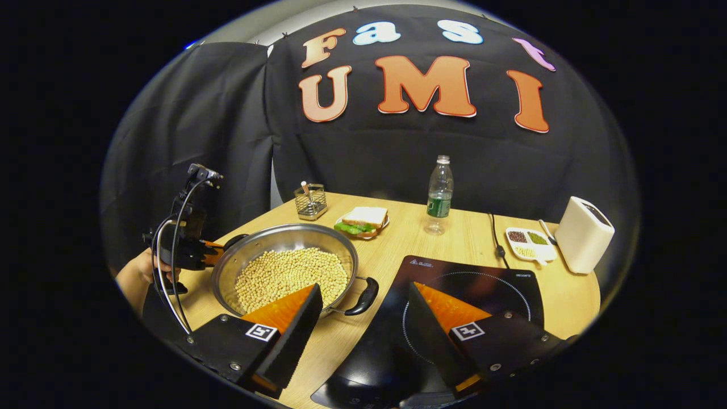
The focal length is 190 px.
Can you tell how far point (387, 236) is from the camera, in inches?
Approximately 18.2 inches

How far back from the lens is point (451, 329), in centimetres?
Approximately 6.7 centimetres

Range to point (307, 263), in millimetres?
Approximately 331 millimetres

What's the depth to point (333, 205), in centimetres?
Approximately 66.2 centimetres

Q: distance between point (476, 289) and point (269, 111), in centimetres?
Approximately 112.4 centimetres

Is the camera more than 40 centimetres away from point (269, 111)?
Yep

